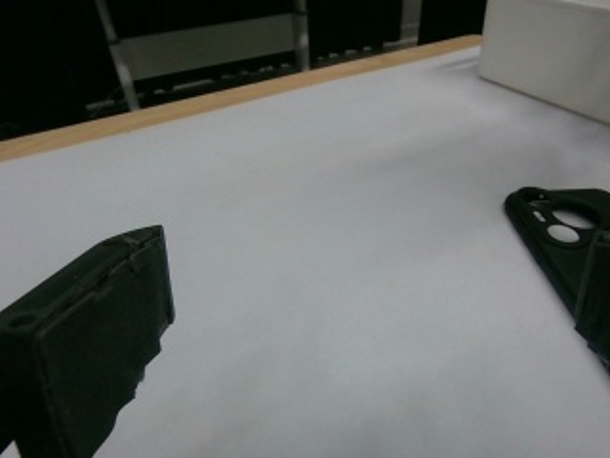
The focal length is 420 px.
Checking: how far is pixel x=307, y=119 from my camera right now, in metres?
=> 0.400
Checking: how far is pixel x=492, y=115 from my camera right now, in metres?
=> 0.392
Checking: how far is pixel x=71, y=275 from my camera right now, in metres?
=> 0.070
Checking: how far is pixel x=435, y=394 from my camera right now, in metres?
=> 0.177
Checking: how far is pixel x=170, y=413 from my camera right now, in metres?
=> 0.179
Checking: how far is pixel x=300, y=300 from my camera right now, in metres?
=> 0.224
